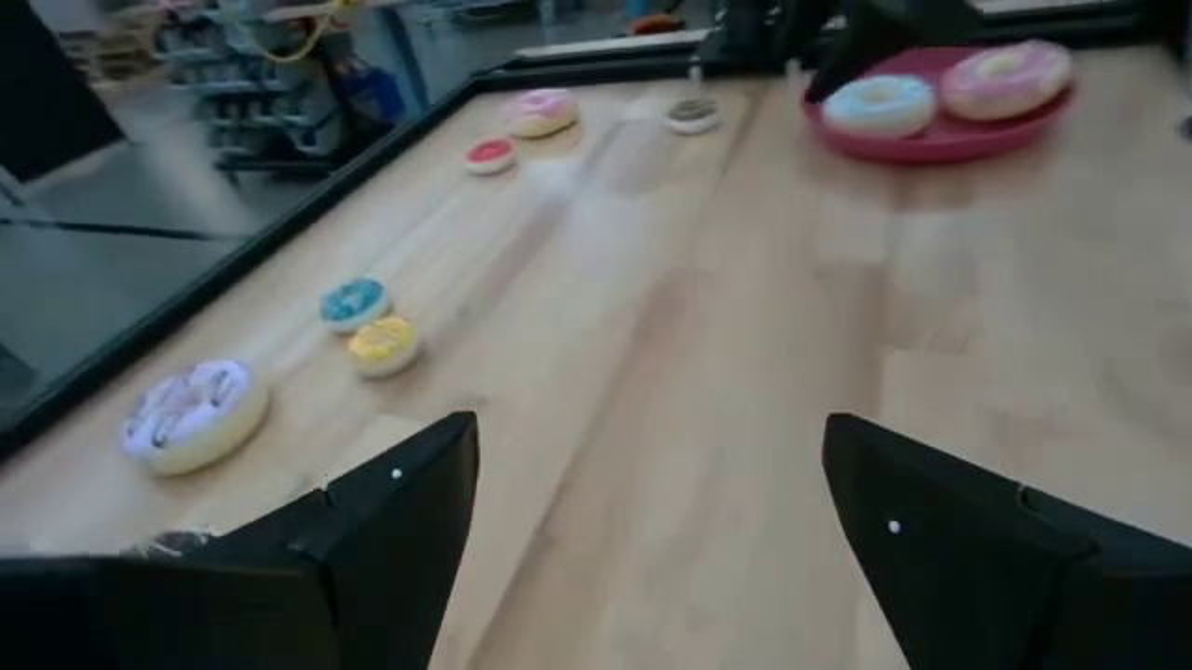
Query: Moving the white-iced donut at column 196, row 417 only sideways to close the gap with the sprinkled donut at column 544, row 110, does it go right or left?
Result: right
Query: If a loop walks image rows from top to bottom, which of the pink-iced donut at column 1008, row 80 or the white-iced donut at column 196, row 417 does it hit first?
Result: the pink-iced donut
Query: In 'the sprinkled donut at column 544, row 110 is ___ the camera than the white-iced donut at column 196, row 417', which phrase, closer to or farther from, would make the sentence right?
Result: farther from
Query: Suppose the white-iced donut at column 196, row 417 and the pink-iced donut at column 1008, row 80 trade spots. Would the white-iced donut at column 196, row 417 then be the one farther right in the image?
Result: yes
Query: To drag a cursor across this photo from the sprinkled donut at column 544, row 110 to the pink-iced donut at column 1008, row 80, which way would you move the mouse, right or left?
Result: right
